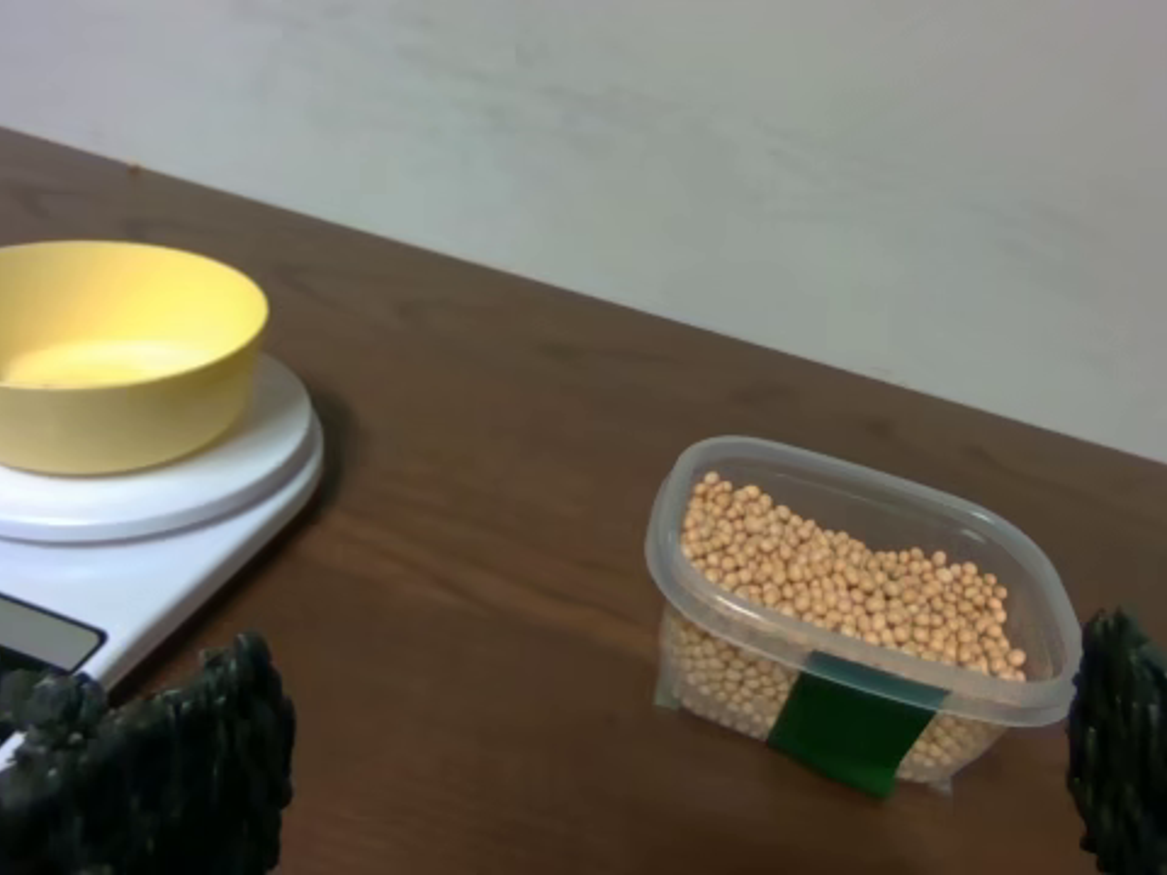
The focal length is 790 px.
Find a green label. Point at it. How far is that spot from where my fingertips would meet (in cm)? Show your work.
Where the fingertips would meet: pixel (662, 723), depth ≈ 9.5 cm
Green label: pixel (842, 727), depth ≈ 27.6 cm
Ahead = object depth − fingertip depth = 27.6 − 9.5 = 18.1 cm
Right of the fingertips ≈ 6.3 cm
Down from the fingertips ≈ 6.8 cm
Total distance = √(ahead² + right² + down²) = √(18.1² + 6.3² + 6.8²) = 20.3 cm
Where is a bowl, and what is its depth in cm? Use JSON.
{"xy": [76, 343], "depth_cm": 33.2}
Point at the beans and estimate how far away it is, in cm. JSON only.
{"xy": [854, 584], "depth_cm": 30.2}
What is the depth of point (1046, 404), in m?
0.598
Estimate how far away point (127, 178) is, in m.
0.624
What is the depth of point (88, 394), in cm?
25.1
